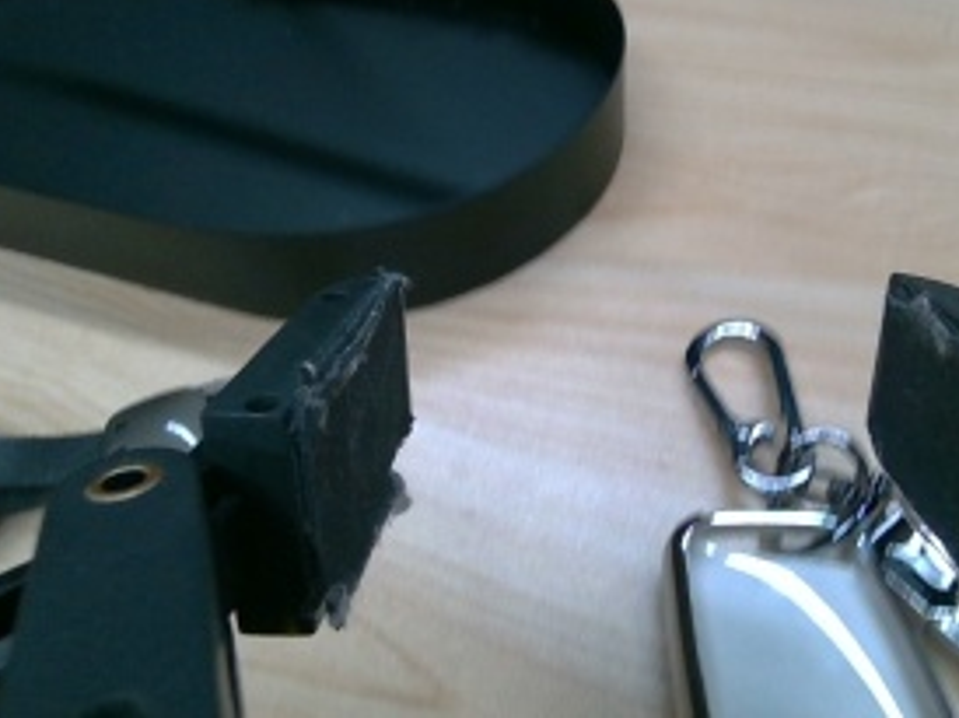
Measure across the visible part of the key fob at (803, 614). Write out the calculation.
Physical size ≈ 3.7 cm
Opposite edges: (670, 614), (901, 614)
Apparent size = 901 - 670 = 231 px
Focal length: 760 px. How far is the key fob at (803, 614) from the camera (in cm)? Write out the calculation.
Depth = focal length * physical size / apparent size = 760 * 3.7 / 231 = 12.2 cm
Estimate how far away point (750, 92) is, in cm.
24.2
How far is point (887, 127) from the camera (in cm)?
22.7
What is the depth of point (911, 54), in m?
0.254
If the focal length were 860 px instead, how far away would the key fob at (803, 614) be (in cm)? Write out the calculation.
Depth = focal length * physical size / apparent size = 860 * 3.7 / 231 = 13.8 cm
